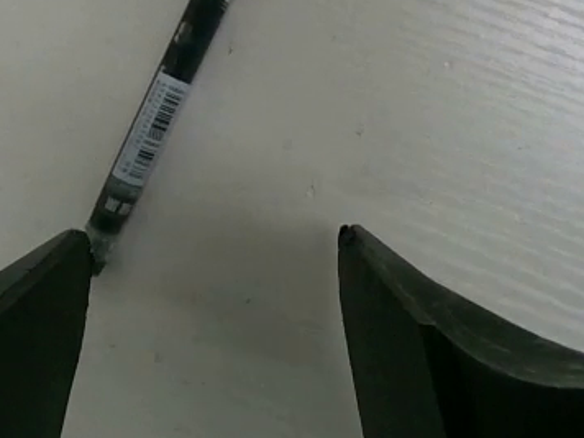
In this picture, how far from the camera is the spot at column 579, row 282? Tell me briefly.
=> Estimated at 0.159 m.
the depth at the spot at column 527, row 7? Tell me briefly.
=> 0.153 m from the camera.
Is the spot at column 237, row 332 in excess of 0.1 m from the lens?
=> yes
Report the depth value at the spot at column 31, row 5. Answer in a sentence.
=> The spot at column 31, row 5 sits about 0.170 m away.
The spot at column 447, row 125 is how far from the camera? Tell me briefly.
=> Around 0.159 m.
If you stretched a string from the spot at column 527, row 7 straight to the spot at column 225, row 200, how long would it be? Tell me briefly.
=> Approximately 0.087 m.
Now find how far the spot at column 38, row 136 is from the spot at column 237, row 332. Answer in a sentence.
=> I get 0.077 m.
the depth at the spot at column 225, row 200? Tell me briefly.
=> Close to 0.169 m.
